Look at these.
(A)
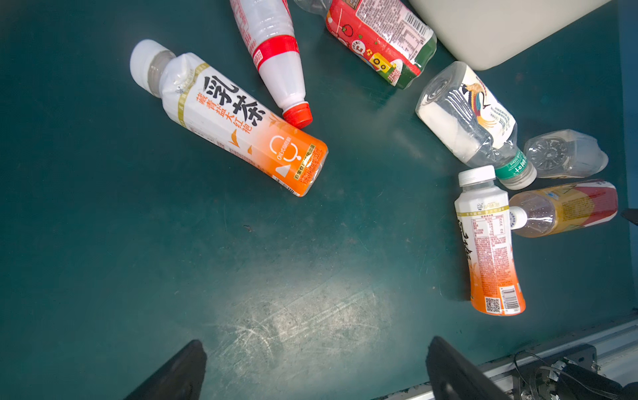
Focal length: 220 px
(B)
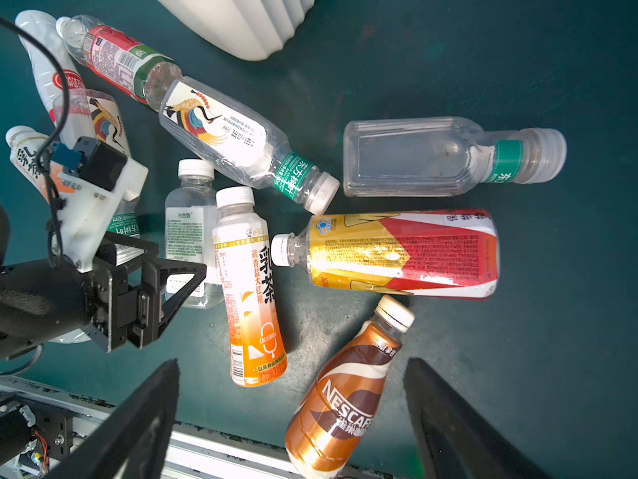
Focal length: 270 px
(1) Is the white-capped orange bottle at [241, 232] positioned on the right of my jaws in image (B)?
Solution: nope
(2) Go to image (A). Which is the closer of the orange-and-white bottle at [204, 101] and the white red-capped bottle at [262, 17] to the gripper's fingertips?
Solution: the orange-and-white bottle
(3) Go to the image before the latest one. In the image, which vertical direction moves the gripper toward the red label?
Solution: up
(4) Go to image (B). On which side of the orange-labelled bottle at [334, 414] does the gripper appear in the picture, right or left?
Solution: left
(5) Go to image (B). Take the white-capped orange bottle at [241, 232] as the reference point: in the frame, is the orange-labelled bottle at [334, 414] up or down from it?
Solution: down
